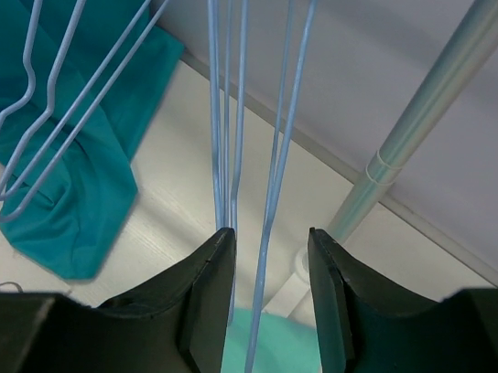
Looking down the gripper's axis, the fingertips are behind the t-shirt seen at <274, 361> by 3.4 cm.
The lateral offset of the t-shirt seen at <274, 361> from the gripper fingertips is 0.4 cm right.
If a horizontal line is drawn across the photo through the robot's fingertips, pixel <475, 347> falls below it.
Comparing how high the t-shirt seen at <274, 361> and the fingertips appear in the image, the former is lower.
